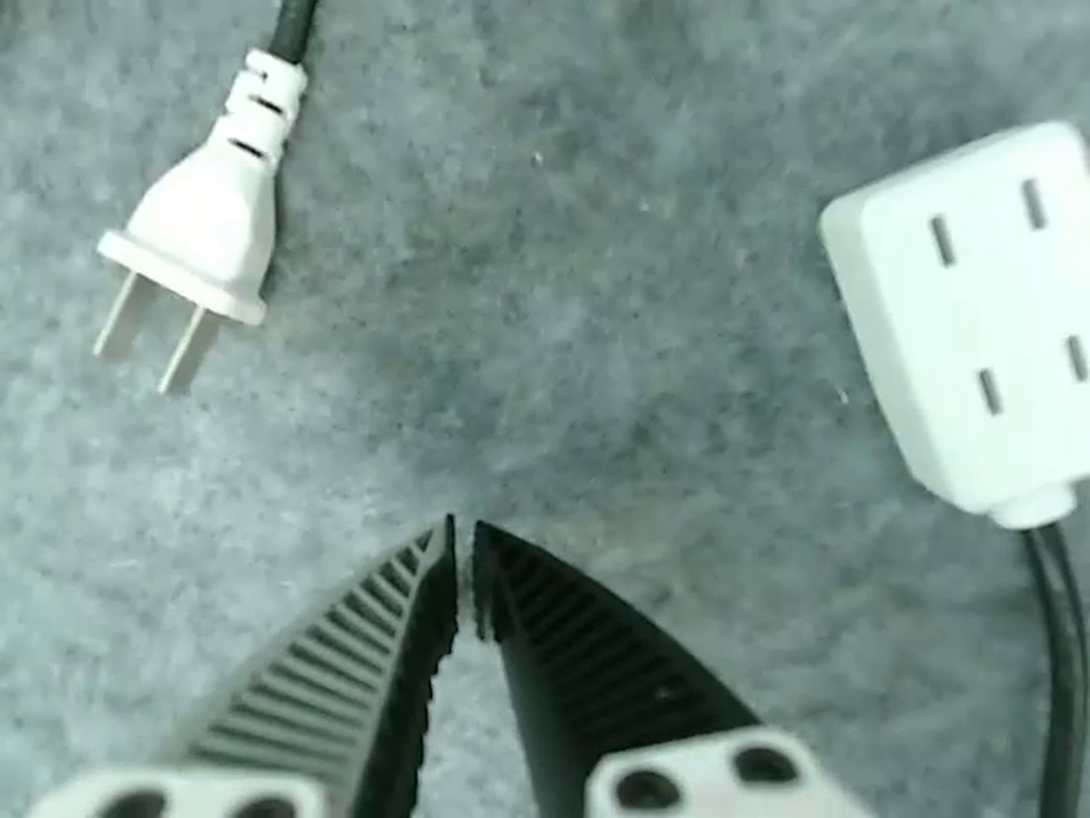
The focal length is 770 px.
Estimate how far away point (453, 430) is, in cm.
11.8
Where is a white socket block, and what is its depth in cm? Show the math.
Location: (980, 358)
Edges: (941, 156), (1061, 516)
Size in the image = √((1061 − 941)² + (516 − 156)²) = 379 px
Actual size ≈ 5.1 cm
Depth = focal length × actual size ÷ size in the image = 770 × 5.1 ÷ 379 = 10.4 cm
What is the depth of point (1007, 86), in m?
0.10
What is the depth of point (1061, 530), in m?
0.12
